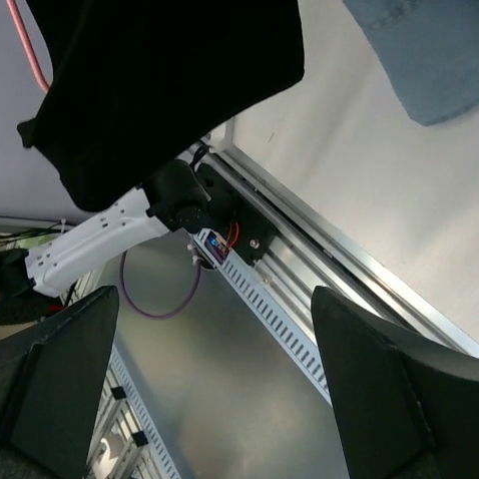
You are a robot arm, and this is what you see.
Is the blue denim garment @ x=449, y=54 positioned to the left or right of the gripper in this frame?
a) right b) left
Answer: a)
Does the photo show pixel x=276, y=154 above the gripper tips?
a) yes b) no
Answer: a)
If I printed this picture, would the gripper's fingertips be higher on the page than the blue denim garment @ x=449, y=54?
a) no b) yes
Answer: a)
